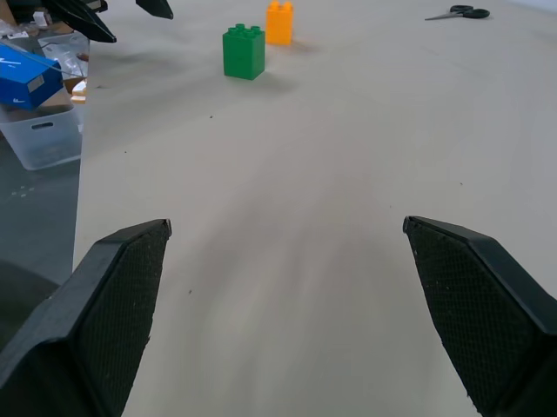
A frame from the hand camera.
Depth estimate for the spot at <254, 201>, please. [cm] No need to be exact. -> Around 20 cm
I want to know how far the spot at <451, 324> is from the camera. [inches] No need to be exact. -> Around 3 in
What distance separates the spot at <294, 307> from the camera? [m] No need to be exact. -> Around 0.15 m
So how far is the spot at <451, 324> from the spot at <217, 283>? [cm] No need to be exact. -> Around 10 cm
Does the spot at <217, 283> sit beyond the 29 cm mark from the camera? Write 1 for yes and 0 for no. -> 0
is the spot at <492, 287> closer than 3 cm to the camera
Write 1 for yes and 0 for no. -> 0
